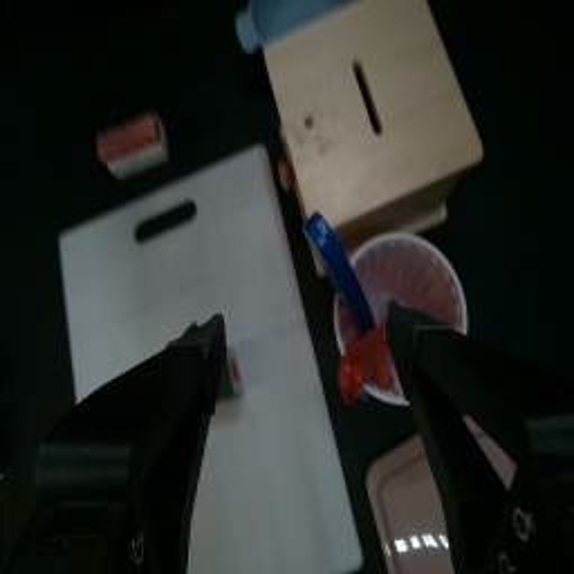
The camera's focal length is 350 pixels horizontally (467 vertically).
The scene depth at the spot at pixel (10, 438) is 41 cm.
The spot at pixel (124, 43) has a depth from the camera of 50 cm.
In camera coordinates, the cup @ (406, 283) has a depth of 33 cm.
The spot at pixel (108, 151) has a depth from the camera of 44 cm.
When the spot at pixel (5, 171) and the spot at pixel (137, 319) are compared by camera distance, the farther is the spot at pixel (5, 171).
